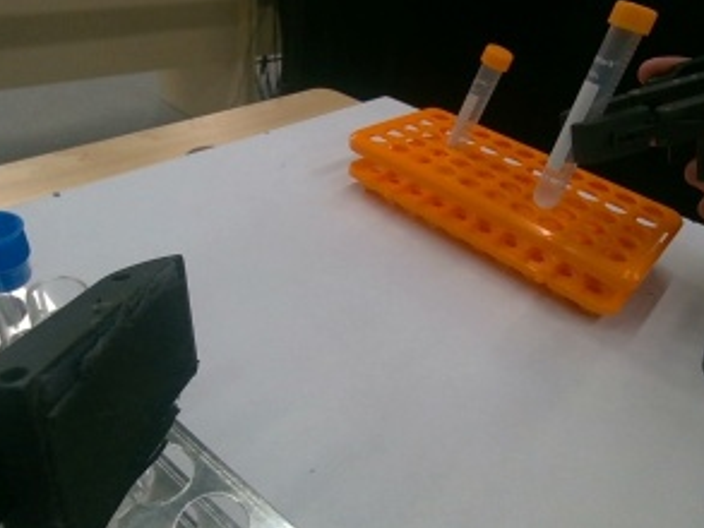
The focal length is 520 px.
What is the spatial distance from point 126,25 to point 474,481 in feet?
5.32

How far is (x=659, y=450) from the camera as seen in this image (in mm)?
260

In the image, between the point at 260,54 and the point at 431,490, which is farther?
the point at 260,54

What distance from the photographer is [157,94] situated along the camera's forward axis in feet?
7.25

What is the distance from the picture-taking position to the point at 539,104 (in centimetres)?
111.4

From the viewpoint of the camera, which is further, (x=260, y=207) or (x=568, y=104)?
(x=568, y=104)

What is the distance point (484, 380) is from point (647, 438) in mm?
91

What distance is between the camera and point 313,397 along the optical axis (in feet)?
0.88

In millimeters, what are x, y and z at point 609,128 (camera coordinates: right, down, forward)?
(136, -72, 265)

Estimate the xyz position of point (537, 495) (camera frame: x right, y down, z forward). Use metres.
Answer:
(0.086, 0.107, 0.235)

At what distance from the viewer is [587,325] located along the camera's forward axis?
335 mm

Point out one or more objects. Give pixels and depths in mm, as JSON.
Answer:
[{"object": "orange rack", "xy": [510, 198], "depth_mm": 365}]

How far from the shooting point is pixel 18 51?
1358mm

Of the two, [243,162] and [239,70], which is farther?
[239,70]

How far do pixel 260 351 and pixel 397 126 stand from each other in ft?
0.81

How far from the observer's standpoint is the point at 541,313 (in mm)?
341

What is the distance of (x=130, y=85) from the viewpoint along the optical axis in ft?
7.44

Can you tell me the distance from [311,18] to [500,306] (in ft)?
4.11
